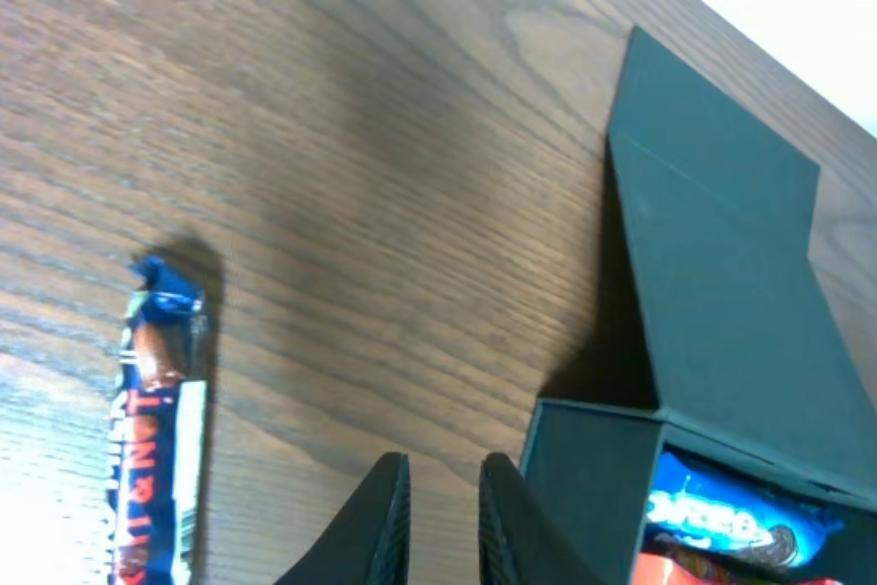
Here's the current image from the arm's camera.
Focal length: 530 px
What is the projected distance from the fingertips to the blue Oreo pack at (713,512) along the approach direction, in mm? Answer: 118mm
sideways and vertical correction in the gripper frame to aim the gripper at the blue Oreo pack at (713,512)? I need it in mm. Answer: 138mm right, 143mm down
